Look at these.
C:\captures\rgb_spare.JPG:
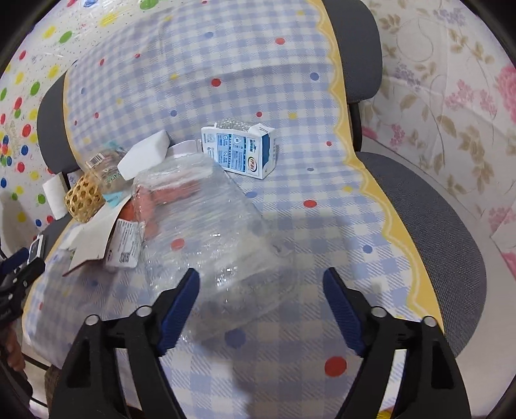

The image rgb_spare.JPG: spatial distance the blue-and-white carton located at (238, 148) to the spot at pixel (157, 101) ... 0.176m.
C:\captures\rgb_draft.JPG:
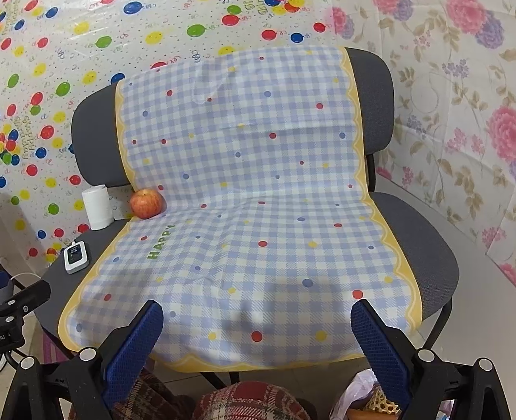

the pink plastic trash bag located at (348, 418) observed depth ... 0.314m.
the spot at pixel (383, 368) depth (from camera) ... 0.069m.
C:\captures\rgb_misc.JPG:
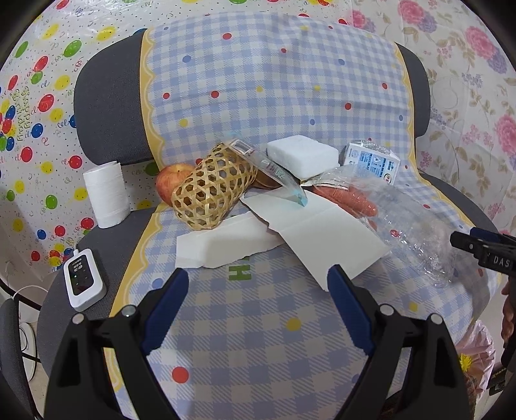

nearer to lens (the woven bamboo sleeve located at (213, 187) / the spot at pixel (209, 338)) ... The spot at pixel (209, 338).
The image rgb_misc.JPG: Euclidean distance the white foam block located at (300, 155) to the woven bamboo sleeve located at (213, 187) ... 0.132m.
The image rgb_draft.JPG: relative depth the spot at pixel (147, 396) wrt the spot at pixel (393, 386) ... 0.199m.
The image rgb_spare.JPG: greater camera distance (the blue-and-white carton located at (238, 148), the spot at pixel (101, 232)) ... The blue-and-white carton located at (238, 148).
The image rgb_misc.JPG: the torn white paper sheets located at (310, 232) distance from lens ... 0.192m.
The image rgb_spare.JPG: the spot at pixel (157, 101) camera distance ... 0.260m.
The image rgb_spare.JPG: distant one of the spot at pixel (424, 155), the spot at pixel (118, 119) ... The spot at pixel (424, 155).
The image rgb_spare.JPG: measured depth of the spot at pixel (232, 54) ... 0.232m.
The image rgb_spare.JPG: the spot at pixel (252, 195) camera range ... 0.241m.
